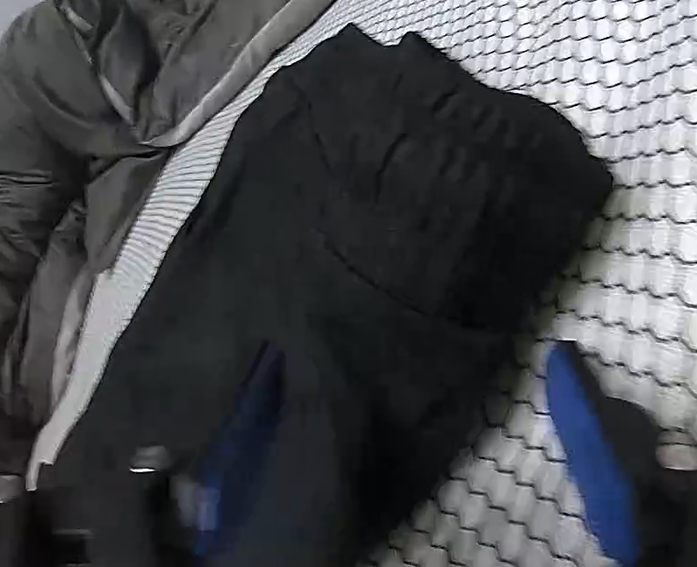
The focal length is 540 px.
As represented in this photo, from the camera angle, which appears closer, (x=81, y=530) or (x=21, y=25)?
(x=81, y=530)

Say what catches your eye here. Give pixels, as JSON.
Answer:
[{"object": "pants", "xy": [389, 211]}]

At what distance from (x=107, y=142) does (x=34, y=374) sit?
1.231 feet

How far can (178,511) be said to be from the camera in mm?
72

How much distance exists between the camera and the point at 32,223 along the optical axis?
0.739 meters

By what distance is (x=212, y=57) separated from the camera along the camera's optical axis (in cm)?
52.1

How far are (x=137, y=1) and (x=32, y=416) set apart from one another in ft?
2.203

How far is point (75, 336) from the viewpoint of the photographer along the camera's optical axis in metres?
0.736

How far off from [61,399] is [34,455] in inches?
5.94

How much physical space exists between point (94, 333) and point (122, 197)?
0.181 meters

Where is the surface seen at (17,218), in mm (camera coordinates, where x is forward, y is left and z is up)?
(730, 520, 84)

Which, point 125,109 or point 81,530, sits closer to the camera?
point 81,530

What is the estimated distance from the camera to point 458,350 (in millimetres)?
142

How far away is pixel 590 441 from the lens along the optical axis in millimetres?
80

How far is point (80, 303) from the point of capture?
2.447 feet

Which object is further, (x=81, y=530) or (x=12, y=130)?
(x=12, y=130)

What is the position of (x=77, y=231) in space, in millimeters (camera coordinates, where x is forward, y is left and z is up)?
(766, 421, 69)

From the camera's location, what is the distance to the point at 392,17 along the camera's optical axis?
30.0 cm
